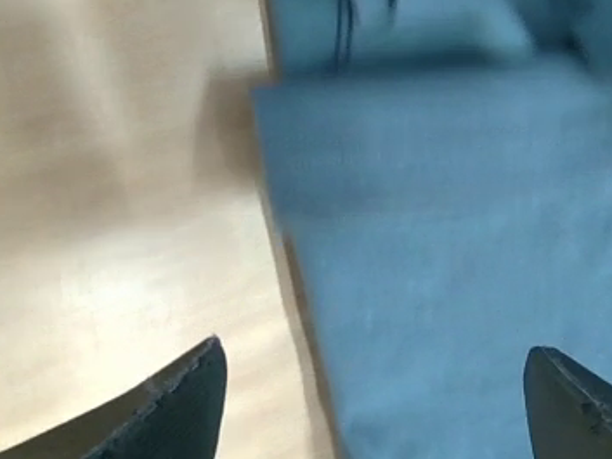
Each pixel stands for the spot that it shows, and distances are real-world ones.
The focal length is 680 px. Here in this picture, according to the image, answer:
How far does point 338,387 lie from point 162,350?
0.195 feet

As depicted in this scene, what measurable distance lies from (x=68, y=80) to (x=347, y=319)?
0.107 meters

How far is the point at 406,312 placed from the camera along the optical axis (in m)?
0.231

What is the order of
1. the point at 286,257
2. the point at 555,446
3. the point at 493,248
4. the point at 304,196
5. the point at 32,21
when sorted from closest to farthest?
the point at 555,446 → the point at 32,21 → the point at 304,196 → the point at 286,257 → the point at 493,248

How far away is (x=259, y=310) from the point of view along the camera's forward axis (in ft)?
0.698

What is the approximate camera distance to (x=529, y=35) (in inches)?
8.27

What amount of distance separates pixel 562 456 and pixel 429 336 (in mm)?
126

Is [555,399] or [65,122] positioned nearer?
[555,399]

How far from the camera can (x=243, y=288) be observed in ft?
0.682

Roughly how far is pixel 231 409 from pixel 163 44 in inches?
4.42

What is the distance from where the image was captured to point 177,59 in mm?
180

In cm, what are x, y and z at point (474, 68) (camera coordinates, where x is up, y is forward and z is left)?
(4.7, 19.7, -4.9)

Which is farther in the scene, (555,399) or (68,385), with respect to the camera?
(68,385)

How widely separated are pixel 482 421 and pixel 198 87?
0.158 metres

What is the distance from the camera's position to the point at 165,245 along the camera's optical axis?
19.3 centimetres

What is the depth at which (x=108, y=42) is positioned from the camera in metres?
0.172

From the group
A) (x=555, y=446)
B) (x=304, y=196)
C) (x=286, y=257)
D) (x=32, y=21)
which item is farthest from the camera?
(x=286, y=257)

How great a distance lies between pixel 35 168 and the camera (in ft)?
0.570

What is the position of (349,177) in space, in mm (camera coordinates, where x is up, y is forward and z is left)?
(14, 188, -12)

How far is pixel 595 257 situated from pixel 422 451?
0.322ft

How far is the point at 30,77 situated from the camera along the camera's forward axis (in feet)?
0.548

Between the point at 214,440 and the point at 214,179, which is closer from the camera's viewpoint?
the point at 214,440

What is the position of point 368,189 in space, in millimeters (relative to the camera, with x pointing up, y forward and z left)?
(11, 191, -18)
